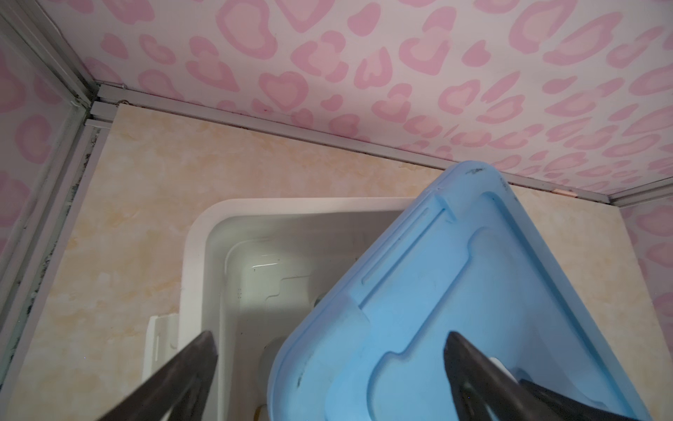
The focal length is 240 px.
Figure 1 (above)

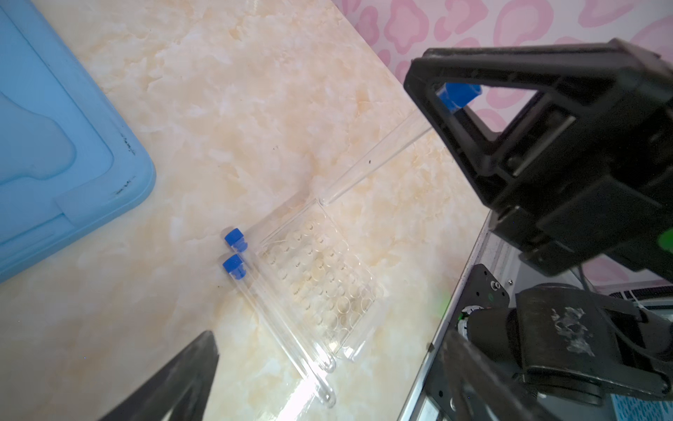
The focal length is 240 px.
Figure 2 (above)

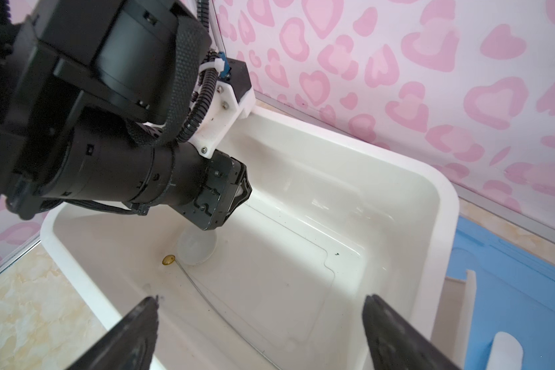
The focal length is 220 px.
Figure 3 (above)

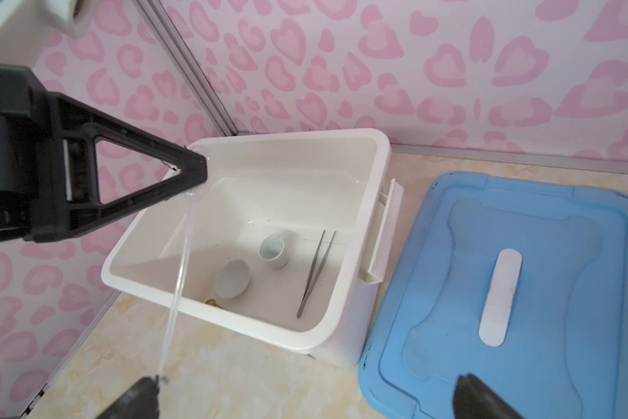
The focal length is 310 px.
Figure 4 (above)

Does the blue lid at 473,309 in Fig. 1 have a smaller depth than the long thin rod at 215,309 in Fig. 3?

Yes.

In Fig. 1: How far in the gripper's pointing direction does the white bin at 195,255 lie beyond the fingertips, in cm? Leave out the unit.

6.9

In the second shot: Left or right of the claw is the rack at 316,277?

left

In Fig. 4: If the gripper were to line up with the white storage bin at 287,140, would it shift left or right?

left

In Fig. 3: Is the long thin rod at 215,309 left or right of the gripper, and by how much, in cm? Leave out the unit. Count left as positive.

6.0

